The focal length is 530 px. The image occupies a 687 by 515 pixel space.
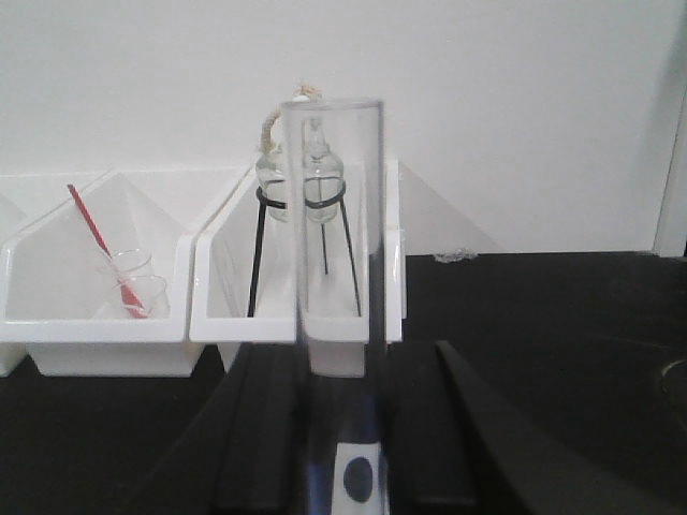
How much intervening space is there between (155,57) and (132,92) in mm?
46

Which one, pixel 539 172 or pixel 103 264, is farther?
pixel 539 172

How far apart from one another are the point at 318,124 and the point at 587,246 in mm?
559

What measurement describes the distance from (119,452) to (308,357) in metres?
0.336

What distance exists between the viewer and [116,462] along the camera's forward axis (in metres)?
0.362

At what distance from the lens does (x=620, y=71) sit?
0.505 m

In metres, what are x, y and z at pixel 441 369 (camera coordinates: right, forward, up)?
(0.018, 0.100, -0.024)

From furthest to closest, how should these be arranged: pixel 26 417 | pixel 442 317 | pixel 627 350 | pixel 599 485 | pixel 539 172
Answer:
pixel 539 172 > pixel 442 317 > pixel 627 350 > pixel 26 417 > pixel 599 485

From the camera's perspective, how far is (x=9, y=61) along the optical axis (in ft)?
1.796

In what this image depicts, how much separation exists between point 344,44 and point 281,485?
0.496 metres

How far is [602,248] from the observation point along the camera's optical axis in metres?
0.586

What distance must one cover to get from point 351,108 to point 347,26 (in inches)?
17.51

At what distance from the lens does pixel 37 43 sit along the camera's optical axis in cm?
53.7

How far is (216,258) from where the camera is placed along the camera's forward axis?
16.26 inches

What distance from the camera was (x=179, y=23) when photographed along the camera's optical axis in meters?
0.518

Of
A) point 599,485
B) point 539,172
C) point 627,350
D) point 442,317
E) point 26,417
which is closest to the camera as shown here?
point 599,485

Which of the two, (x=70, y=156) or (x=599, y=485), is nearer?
(x=599, y=485)

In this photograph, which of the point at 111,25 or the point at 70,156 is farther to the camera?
the point at 70,156

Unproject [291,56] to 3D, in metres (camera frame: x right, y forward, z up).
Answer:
(-0.052, 0.523, 0.181)

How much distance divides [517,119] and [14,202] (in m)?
0.557

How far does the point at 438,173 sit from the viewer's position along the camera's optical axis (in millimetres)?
565

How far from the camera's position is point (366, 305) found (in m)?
0.105

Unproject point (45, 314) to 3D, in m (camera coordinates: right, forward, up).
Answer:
(-0.250, 0.448, -0.063)
